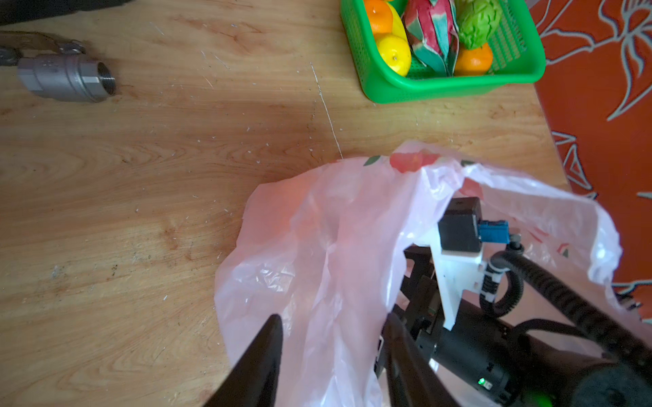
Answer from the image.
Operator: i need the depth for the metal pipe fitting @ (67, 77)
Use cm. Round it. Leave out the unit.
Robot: 24
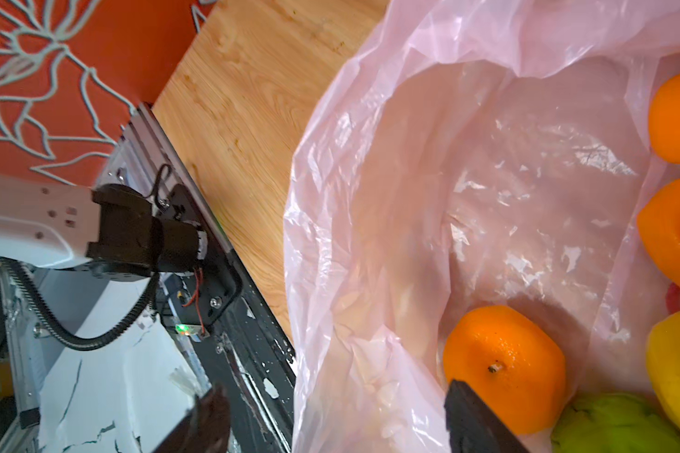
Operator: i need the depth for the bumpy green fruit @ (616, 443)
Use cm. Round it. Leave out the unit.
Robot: 17
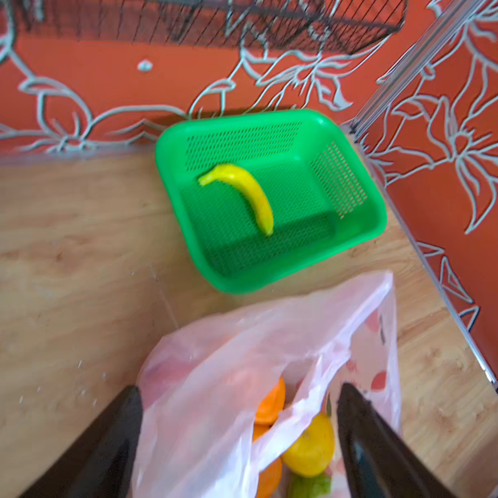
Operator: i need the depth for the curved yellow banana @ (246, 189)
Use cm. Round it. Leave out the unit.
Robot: 51
